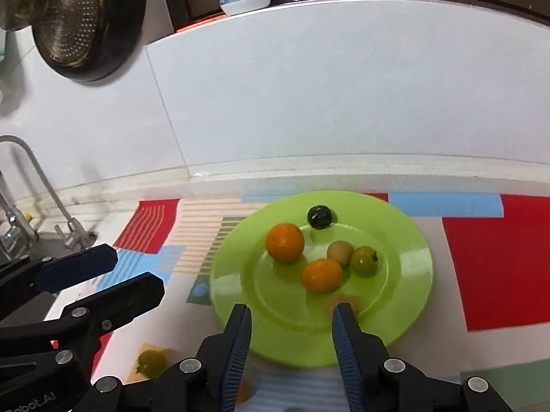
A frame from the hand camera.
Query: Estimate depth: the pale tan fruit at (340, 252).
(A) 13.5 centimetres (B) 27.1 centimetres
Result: B
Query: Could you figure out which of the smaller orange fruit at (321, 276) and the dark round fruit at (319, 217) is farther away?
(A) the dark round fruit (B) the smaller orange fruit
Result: A
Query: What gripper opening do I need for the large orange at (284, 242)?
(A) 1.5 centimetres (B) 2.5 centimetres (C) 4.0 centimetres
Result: C
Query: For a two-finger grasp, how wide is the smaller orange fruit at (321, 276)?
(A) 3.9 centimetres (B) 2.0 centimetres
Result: A
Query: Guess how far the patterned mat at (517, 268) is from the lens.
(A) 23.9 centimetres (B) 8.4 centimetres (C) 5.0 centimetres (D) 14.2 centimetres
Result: A
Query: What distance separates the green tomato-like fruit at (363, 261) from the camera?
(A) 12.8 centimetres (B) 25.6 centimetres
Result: B
